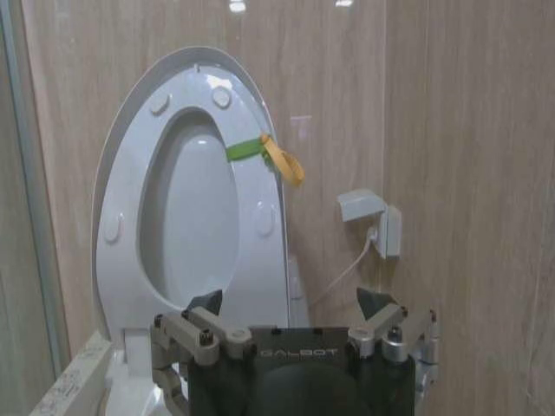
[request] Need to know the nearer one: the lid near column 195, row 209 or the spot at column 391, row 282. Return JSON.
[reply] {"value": "lid near column 195, row 209"}
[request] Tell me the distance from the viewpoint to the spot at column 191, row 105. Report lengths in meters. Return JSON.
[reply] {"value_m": 0.558}
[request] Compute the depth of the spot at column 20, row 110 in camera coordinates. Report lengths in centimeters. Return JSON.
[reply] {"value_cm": 81.3}
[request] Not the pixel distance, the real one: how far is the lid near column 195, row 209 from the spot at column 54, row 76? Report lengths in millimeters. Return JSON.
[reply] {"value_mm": 644}
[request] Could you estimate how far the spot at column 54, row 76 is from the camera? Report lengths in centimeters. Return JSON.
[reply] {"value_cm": 83.9}
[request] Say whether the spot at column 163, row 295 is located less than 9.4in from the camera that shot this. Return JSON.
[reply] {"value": false}
